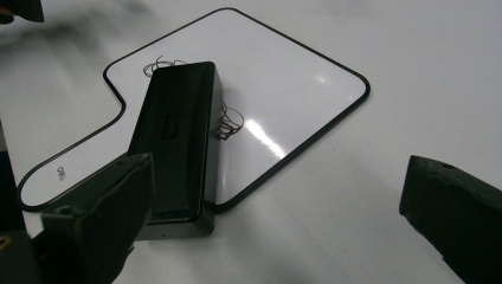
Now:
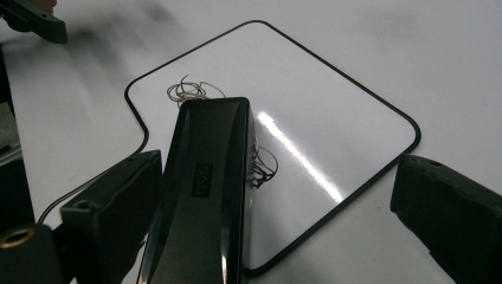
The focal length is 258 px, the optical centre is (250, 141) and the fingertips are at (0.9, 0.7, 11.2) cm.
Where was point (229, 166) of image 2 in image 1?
[195, 113]
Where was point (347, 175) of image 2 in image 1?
[305, 123]
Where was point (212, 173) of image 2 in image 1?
[180, 121]
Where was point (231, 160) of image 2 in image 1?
[197, 109]
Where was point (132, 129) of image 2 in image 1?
[110, 103]
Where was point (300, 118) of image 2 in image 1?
[264, 83]
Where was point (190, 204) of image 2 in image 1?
[159, 144]
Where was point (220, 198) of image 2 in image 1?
[187, 139]
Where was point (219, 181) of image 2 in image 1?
[186, 126]
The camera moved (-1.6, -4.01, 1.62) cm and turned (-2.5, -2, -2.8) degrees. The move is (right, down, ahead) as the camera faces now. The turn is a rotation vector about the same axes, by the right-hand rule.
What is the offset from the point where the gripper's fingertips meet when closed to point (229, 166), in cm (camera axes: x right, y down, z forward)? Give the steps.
In image 1: (195, 113)
Lens distortion: small
With the camera's turn undone = (195, 113) rotated by (2.5, 2, 2.8) degrees = (206, 99)
Shift in y = 99 - 166 = -67 px
Pixels from centre = 99 - 141 = -42 px
Depth = (focal length * move down - pixels from centre * move ahead) / shift = (258 * (-4.01) - (-42) * 1.62) / (-67) = (-1034.58 - (-68.04)) / (-67) = -966.54 / (-67) = 14.4 cm
Right of the camera = (x - centre x) * depth / focal length = (229 - 250) * 14.4 / 258 = -1.2 cm
Down from the camera = (y - centre y) * depth / focal length = (166 - 141) * 14.4 / 258 = 1.4 cm
Offset = (right, down, depth) - fingertips = (-1.2, 1.4, 14.4) - (0.9, 0.7, 11.2) = (-2.1, 0.7, 3.2) cm
Between the fingers? no
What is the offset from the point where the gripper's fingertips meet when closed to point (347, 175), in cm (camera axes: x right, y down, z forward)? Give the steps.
In image 1: (305, 123)
Lens distortion: small
With the camera's turn undone = (305, 123) rotated by (2.5, 2, 2.8) degrees = (316, 114)
Shift in y = 114 - 175 = -61 px
Pixels from centre = 114 - 141 = -27 px
Depth = (focal length * move down - pixels from centre * move ahead) / shift = (258 * (-4.01) - (-27) * 1.62) / (-61) = (-1034.58 - (-43.74)) / (-61) = -990.84 / (-61) = 16.2 cm
Right of the camera = (x - centre x) * depth / focal length = (347 - 250) * 16.2 / 258 = 6.1 cm
Down from the camera = (y - centre y) * depth / focal length = (175 - 141) * 16.2 / 258 = 2.1 cm
Offset = (right, down, depth) - fingertips = (6.1, 2.1, 16.2) - (0.9, 0.7, 11.2) = (5.2, 1.4, 5.0) cm
Between the fingers? no
